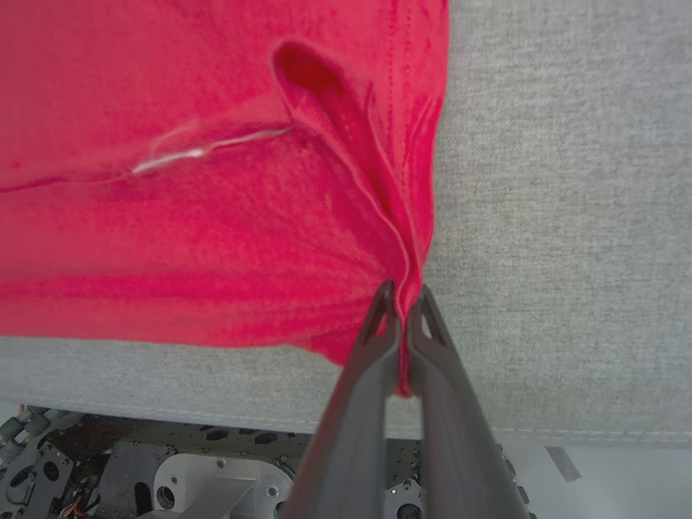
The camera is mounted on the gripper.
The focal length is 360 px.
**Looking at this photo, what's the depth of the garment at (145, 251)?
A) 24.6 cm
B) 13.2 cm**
B) 13.2 cm

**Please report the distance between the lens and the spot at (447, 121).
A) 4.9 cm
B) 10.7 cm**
B) 10.7 cm

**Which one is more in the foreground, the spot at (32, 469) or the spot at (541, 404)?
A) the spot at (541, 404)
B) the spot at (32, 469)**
A) the spot at (541, 404)

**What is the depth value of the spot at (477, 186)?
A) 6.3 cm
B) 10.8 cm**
B) 10.8 cm

